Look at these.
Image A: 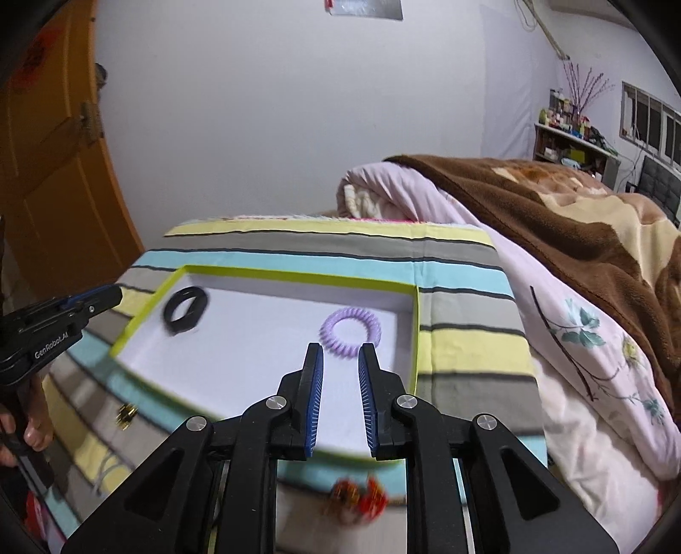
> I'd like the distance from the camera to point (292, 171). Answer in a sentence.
The range from the camera to point (292, 171) is 1213 mm.
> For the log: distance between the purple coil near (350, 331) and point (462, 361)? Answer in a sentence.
The purple coil near (350, 331) and point (462, 361) sit about 102 mm from each other.
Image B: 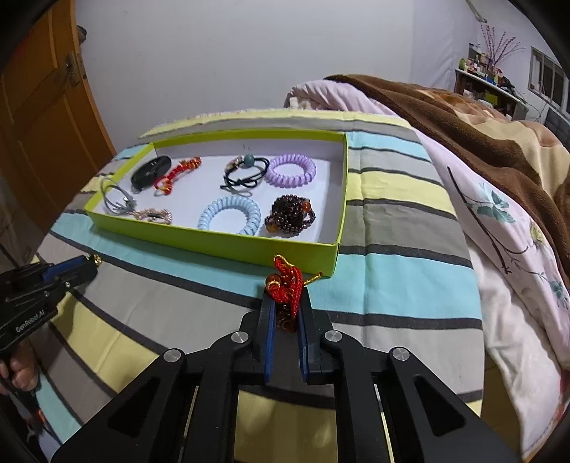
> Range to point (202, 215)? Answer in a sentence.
The camera sees point (202, 215) at a depth of 177 mm.
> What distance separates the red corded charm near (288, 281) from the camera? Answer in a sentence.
The camera is separated from the red corded charm near (288, 281) by 114 mm.
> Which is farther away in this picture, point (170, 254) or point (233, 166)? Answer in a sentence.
Given point (170, 254) and point (233, 166), the farther one from the lens is point (233, 166).
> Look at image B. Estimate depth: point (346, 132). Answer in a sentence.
Point (346, 132) has a depth from the camera of 273 mm.
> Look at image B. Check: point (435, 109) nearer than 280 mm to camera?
no
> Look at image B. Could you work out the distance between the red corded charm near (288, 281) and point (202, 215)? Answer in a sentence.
distance from the red corded charm near (288, 281) to point (202, 215) is roughly 105 mm
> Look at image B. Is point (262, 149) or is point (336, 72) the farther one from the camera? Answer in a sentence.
Given point (262, 149) and point (336, 72), the farther one from the lens is point (336, 72).
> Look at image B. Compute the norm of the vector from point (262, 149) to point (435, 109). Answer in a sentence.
The actual distance between point (262, 149) and point (435, 109) is close to 493 mm.
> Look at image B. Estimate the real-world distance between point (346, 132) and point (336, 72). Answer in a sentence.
A string stretched from point (346, 132) to point (336, 72) would measure 1238 mm.
